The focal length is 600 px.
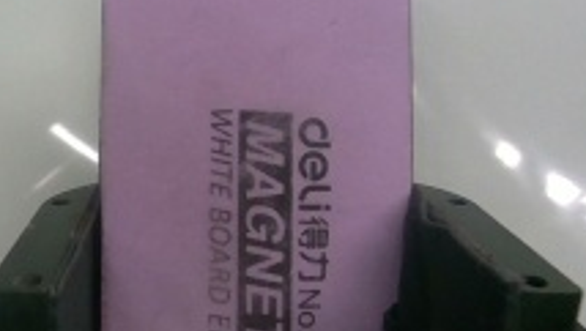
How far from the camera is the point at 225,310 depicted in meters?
0.087

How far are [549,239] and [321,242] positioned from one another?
5.83 inches

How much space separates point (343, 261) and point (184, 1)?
0.046 m

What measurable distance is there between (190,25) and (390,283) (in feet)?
0.163

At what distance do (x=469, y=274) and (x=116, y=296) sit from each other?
0.155 ft

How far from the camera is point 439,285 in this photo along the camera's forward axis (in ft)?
0.278

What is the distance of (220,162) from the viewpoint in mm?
89

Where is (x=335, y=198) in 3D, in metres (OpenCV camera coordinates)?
(0.006, 0.005, 0.093)

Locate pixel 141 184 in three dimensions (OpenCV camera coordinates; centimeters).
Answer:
(-2.2, 0.3, 8.5)

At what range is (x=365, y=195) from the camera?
0.095 metres

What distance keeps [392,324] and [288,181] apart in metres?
0.027

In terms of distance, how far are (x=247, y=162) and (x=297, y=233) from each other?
0.013 m

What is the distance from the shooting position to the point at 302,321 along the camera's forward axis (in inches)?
3.55

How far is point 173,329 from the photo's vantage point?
8.4cm

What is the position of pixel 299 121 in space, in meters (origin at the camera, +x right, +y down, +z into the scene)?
(0.001, -0.007, 0.092)

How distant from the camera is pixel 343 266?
0.304ft

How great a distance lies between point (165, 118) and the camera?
87mm

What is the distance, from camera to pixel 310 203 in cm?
9.2
